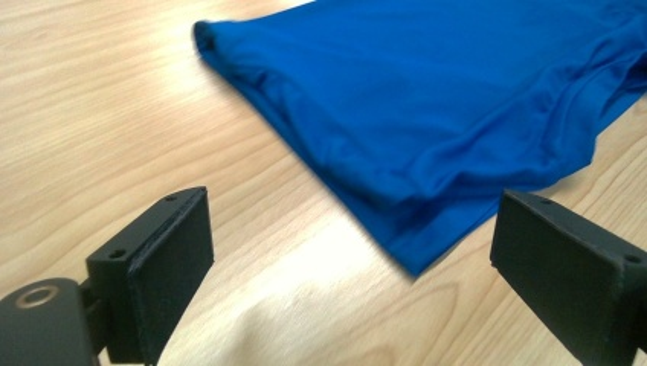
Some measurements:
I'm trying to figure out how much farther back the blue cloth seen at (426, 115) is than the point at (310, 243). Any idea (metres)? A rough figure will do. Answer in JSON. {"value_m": 0.05}
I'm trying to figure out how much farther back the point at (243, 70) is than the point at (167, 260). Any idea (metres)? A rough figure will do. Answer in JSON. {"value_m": 0.13}
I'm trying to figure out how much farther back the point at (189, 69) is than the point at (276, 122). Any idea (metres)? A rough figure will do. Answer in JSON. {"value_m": 0.03}
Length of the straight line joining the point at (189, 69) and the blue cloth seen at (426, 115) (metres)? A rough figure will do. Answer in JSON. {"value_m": 0.16}
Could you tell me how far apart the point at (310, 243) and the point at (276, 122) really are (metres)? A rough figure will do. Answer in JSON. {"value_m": 0.07}
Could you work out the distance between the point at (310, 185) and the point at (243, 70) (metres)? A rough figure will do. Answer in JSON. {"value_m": 0.09}
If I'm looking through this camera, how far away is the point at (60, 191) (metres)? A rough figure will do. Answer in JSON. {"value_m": 0.16}
